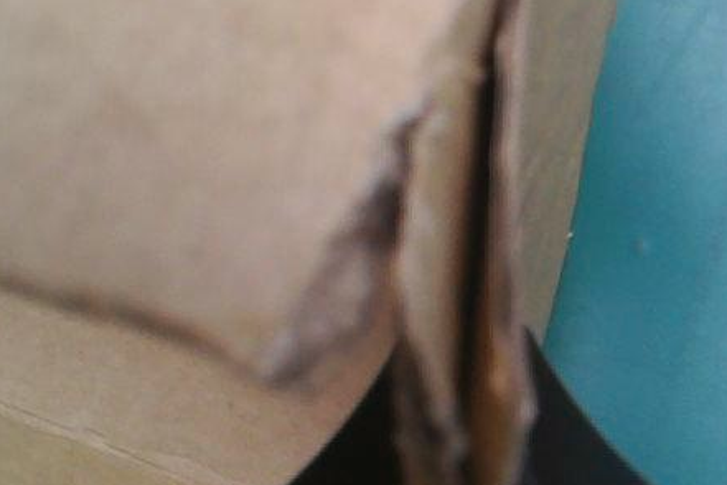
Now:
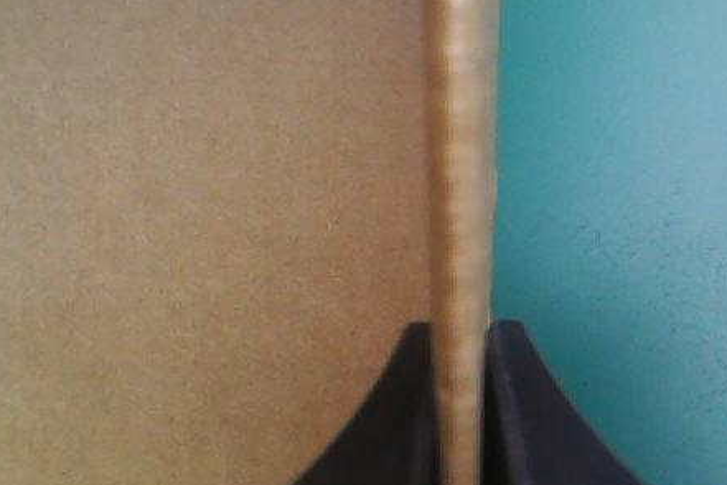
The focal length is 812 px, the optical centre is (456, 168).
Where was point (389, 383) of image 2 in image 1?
on the gripper
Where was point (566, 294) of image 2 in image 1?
out of view
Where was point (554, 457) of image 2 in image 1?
on the gripper
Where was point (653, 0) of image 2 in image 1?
out of view
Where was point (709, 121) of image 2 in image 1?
out of view
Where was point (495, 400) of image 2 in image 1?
on the gripper
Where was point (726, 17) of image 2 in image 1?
out of view
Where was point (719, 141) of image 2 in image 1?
out of view
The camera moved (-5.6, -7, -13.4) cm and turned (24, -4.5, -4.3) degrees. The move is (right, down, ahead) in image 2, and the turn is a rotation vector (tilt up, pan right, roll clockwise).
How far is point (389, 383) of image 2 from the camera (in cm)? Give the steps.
Match in image 1: it moves with the camera, so can't triangulate
Estimated depth ≈ 9.9 cm
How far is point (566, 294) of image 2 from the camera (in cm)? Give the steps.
Match in image 1: out of view, so can't triangulate
Estimated depth ≈ 40.1 cm
